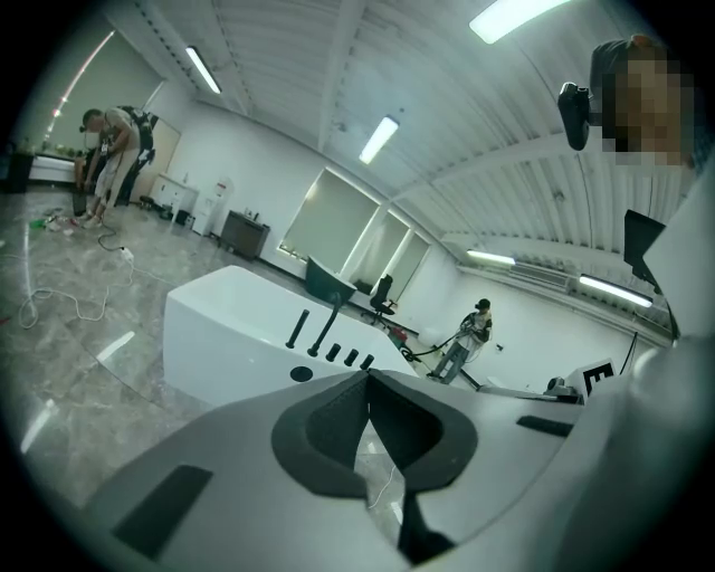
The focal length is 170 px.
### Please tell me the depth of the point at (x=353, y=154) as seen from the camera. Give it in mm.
Depth: 2958mm.

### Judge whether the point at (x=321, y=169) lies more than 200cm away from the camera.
Yes.

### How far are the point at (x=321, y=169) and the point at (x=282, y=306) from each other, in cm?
Best guess: 343.3cm.

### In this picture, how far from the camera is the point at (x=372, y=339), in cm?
Somewhere near 161.7cm.

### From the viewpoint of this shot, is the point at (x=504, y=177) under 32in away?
No.

